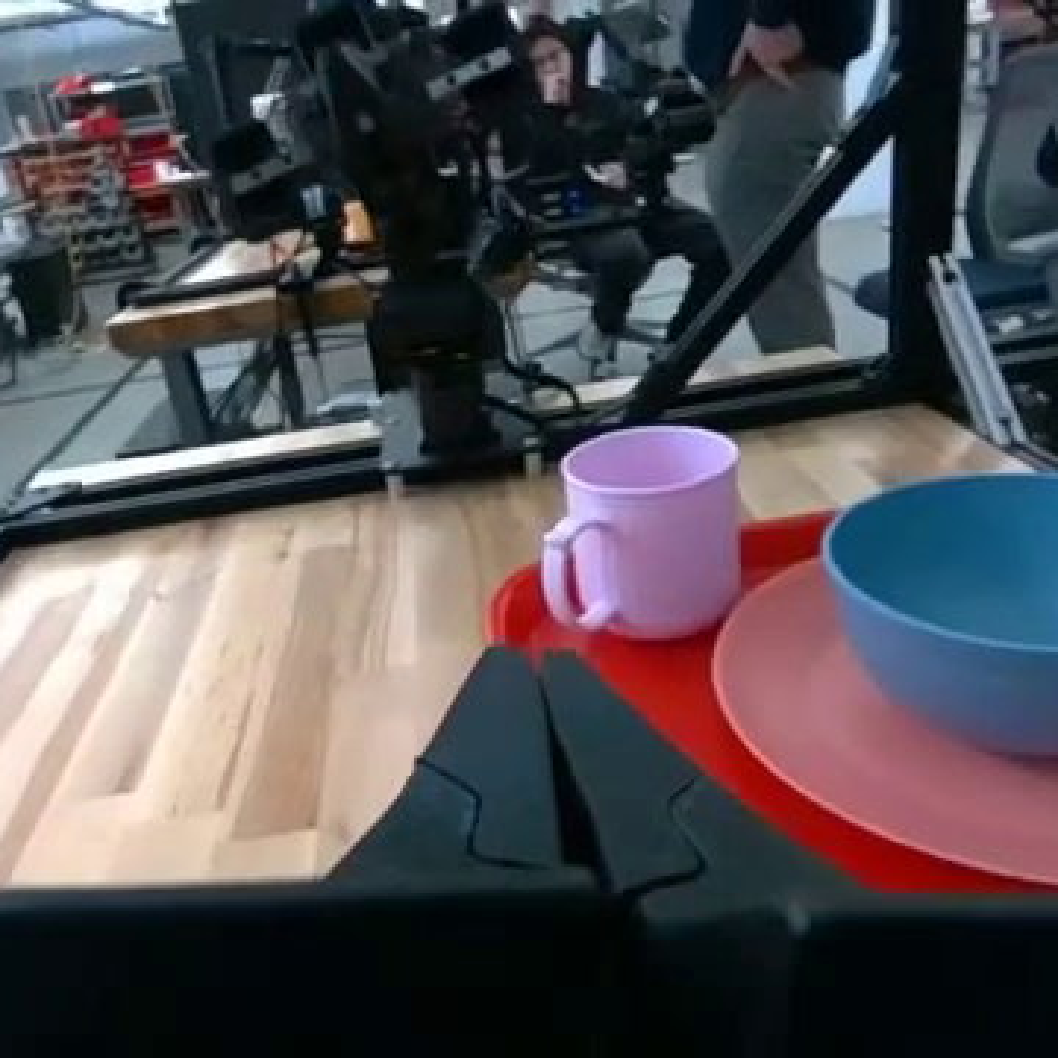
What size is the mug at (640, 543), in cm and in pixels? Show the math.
True size ≈ 11.4 cm
Edge pixels: (640, 427), (640, 639)
Apparent size = 639 - 427 = 212 px
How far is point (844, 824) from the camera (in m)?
0.356
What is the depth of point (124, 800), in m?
0.440
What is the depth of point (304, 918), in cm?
3.5
